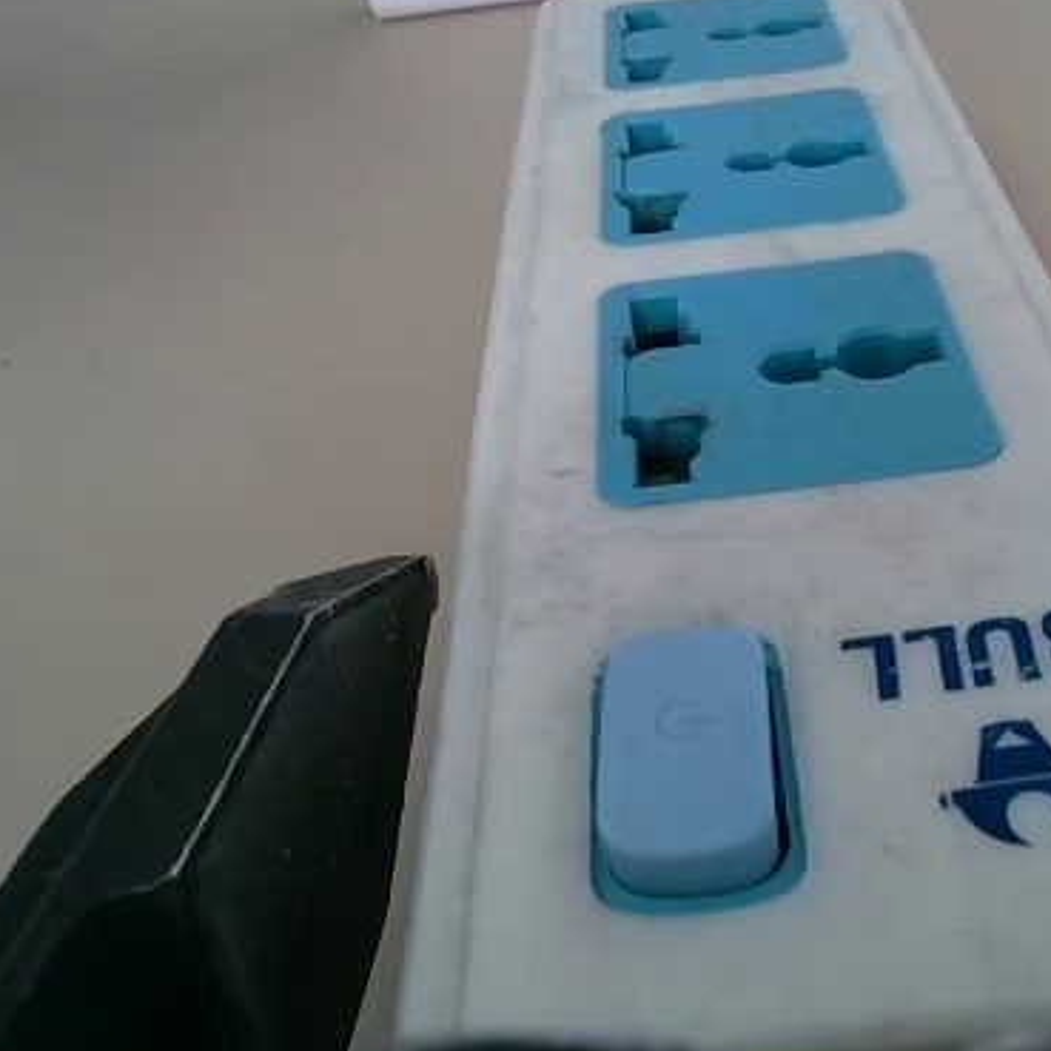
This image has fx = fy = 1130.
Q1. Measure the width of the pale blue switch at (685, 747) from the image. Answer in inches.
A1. 0.4 inches

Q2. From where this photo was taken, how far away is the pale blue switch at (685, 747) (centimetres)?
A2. 6.9 centimetres

